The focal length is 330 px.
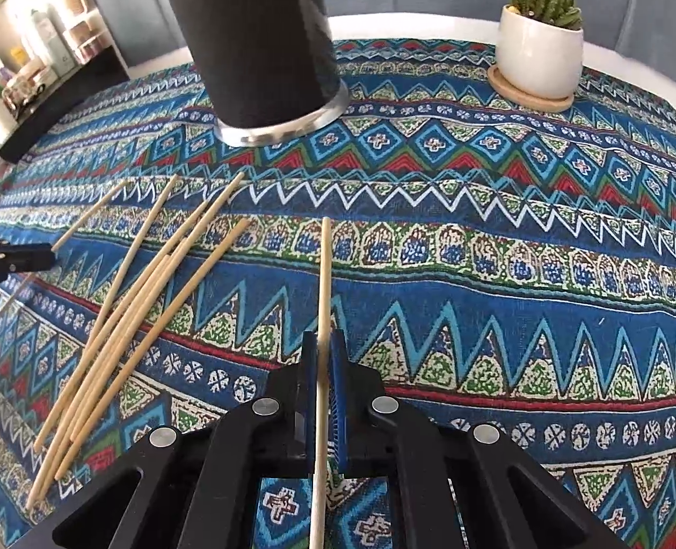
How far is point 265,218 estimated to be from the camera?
180 mm

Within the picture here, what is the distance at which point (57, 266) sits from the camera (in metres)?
0.195

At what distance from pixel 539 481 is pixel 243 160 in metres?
0.231

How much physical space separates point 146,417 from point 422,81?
30.9 cm

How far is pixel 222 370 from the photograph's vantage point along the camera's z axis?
0.448ft

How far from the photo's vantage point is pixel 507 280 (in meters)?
0.139

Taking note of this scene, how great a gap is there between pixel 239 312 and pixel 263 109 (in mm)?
142

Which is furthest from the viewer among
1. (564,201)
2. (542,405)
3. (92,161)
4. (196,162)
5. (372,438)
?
(92,161)

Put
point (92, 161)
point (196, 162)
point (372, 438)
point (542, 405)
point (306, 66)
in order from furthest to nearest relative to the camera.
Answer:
point (92, 161) → point (196, 162) → point (306, 66) → point (542, 405) → point (372, 438)

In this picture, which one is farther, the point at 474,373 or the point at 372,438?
the point at 474,373

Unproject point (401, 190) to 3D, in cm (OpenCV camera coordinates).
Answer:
(3.5, -4.6, 17.5)

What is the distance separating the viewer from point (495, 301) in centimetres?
13.5

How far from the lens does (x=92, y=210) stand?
0.218 m

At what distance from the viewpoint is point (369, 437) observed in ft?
0.242

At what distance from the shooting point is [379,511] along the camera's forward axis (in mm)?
98

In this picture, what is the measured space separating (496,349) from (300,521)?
0.103 meters

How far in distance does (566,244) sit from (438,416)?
109 millimetres

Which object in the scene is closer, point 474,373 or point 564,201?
point 474,373

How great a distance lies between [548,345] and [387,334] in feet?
0.238

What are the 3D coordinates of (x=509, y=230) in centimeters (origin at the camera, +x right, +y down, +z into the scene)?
(8.8, -2.2, 15.2)

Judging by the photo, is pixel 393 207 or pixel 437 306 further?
pixel 393 207

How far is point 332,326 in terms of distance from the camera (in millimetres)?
142

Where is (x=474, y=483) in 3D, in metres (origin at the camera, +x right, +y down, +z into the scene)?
(0.031, 0.047, 0.059)
